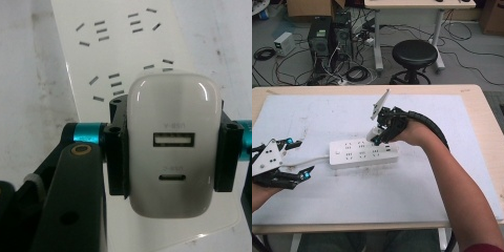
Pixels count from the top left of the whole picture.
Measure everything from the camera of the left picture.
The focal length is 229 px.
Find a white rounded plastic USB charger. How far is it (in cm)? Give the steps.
Location: (171, 144)
Edges: (129, 144), (216, 144)
Span in the image = 216 - 129 = 87 px
True span ≈ 3.4 cm
Depth = focal length · true span / span in the image = 229 · 3.4 / 87 = 8.9 cm
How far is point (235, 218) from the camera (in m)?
0.146
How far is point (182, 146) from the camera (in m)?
0.089
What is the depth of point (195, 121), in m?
0.087
